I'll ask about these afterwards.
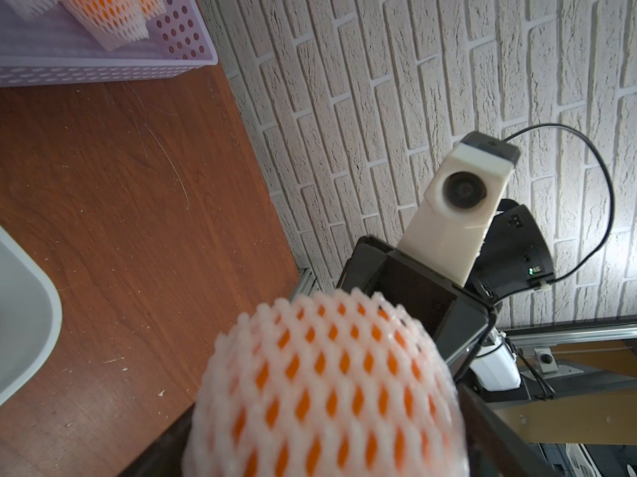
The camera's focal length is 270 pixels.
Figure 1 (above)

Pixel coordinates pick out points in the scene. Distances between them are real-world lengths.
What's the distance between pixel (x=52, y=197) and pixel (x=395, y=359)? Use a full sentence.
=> A string stretched from pixel (x=52, y=197) to pixel (x=395, y=359) would measure 34.4 centimeters.
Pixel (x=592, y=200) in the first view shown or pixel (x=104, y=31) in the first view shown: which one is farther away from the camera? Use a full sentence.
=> Out of pixel (x=592, y=200) in the first view shown and pixel (x=104, y=31) in the first view shown, the one further from the camera is pixel (x=592, y=200) in the first view shown.
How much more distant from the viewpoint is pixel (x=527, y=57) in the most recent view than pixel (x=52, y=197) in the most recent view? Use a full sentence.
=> Taking pixel (x=52, y=197) in the most recent view as the reference, pixel (x=527, y=57) in the most recent view is farther away by 18.4 centimeters.
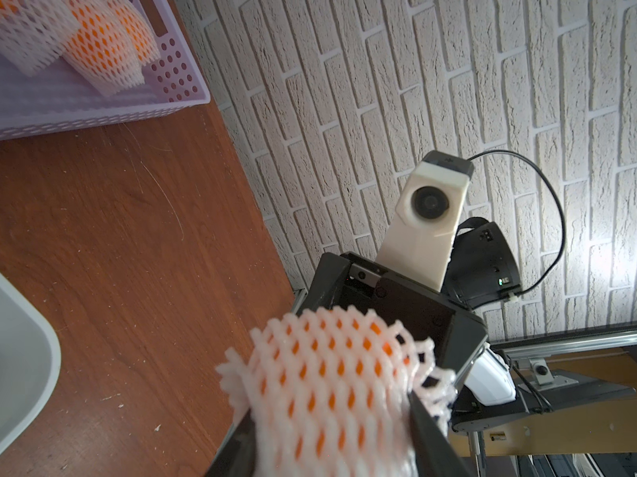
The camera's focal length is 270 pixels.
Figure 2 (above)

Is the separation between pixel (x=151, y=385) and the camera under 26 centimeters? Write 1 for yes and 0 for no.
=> 0
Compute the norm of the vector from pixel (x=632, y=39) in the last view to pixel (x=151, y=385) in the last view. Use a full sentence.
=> The real-world distance between pixel (x=632, y=39) in the last view and pixel (x=151, y=385) in the last view is approximately 88.1 centimeters.
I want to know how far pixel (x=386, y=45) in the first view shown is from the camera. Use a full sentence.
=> Judging by eye, pixel (x=386, y=45) in the first view shown is 51.0 centimeters from the camera.
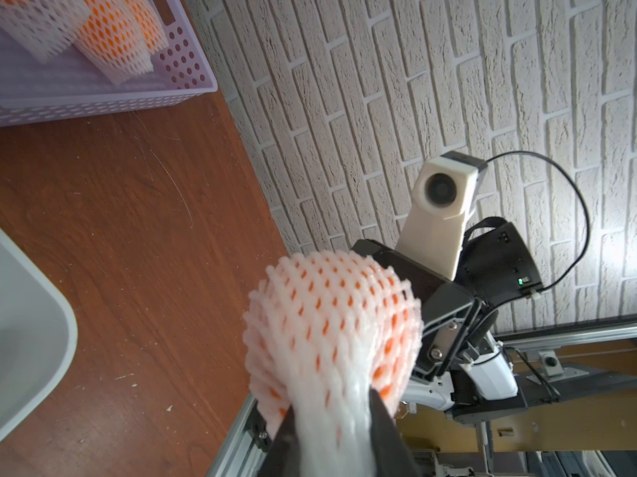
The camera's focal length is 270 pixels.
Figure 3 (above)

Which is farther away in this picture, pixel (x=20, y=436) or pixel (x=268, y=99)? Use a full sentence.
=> Comparing how far pixel (x=20, y=436) and pixel (x=268, y=99) are from the camera, the farther is pixel (x=268, y=99).
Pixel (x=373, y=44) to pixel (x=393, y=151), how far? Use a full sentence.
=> Measured in 3D, the distance from pixel (x=373, y=44) to pixel (x=393, y=151) is 19.5 centimeters.
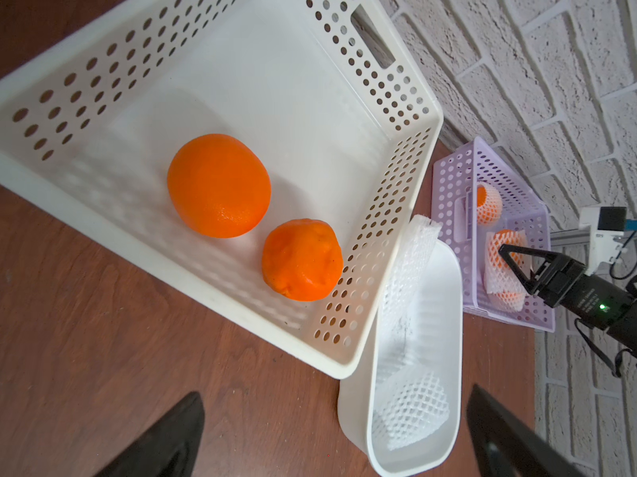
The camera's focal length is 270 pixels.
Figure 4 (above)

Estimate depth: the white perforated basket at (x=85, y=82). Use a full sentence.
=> The camera is separated from the white perforated basket at (x=85, y=82) by 17.5 centimeters.
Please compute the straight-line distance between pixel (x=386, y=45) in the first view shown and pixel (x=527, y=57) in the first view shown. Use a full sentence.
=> The distance of pixel (x=386, y=45) in the first view shown from pixel (x=527, y=57) in the first view shown is about 24.9 centimeters.
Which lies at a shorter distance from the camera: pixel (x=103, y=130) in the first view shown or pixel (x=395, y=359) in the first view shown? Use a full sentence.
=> Of pixel (x=103, y=130) in the first view shown and pixel (x=395, y=359) in the first view shown, the shallower in depth is pixel (x=395, y=359) in the first view shown.
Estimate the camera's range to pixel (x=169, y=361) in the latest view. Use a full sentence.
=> The depth of pixel (x=169, y=361) in the latest view is 22.4 centimeters.
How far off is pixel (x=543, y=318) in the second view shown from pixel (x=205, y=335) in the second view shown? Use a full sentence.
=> A string stretched from pixel (x=205, y=335) in the second view shown to pixel (x=543, y=318) in the second view shown would measure 77.6 centimeters.
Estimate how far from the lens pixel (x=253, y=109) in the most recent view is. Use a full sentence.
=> The scene depth at pixel (x=253, y=109) in the most recent view is 29.4 centimeters.
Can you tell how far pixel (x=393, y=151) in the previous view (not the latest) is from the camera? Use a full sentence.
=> Seen from the camera, pixel (x=393, y=151) in the previous view (not the latest) lies at a depth of 59.1 centimeters.
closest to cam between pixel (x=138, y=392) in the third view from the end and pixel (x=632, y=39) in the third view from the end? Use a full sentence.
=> Comparing pixel (x=138, y=392) in the third view from the end with pixel (x=632, y=39) in the third view from the end, the nearer to the camera is pixel (x=138, y=392) in the third view from the end.
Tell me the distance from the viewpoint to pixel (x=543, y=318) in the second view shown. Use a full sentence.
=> From where the picture was taken, pixel (x=543, y=318) in the second view shown is about 63.4 centimeters away.
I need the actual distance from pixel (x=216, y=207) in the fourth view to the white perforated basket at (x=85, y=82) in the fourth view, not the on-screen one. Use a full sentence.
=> The direct distance between pixel (x=216, y=207) in the fourth view and the white perforated basket at (x=85, y=82) in the fourth view works out to 9.8 centimeters.
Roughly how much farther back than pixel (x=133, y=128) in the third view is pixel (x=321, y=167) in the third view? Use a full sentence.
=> Relative to the camera, pixel (x=321, y=167) in the third view is deeper than pixel (x=133, y=128) in the third view by 26.7 centimeters.
